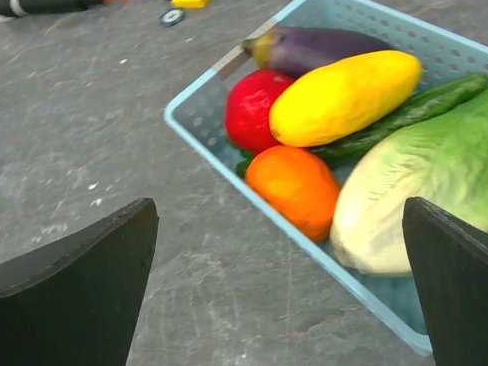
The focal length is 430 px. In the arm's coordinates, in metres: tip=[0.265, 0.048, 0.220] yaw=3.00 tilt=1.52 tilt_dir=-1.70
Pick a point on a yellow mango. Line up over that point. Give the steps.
Yellow mango: pixel (355, 89)
Going straight down, the gripper lands at: (357, 346)
Gap right in the image: about 0.027 m
Gap up in the image: about 0.144 m
Image right, in the arm's axes = (cos(yaw), sin(yaw)) = (cos(3.00), sin(3.00)) = (-0.990, 0.141)
Image up, in the arm's axes = (-sin(yaw), cos(yaw)) = (-0.141, -0.990)
Move = gap right * image right + gap up * image up = 0.027 * (-0.990, 0.141) + 0.144 * (-0.141, -0.990) = (-0.047, -0.139) m
New position = tip + move = (0.265, 0.048) + (-0.047, -0.139) = (0.218, -0.091) m
Distance to move = sqrt((-0.047)^2 + (-0.139)^2) = 0.147 m
Already lined up (within 0.02 m)? 0.147 >= 0.02, so no
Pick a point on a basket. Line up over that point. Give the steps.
Basket: pixel (325, 7)
Going straight down, the gripper lands at: (357, 346)
Gap right in the image: about 0.007 m, ignoring height (the point only appears left of the landing spot because of the viewpoint)
Gap up in the image: about 0.306 m
Image right, in the arm's axes = (cos(yaw), sin(yaw)) = (cos(3.00), sin(3.00)) = (-0.990, 0.141)
Image up, in the arm's axes = (-sin(yaw), cos(yaw)) = (-0.141, -0.990)
Move = gap right * image right + gap up * image up = 0.007 * (-0.990, 0.141) + 0.306 * (-0.141, -0.990) = (-0.050, -0.302) m
New position = tip + move = (0.265, 0.048) + (-0.050, -0.302) = (0.215, -0.254) m
Distance to move = sqrt((-0.050)^2 + (-0.302)^2) = 0.306 m
Already lined up (within 0.02 m)? 0.306 >= 0.02, so no
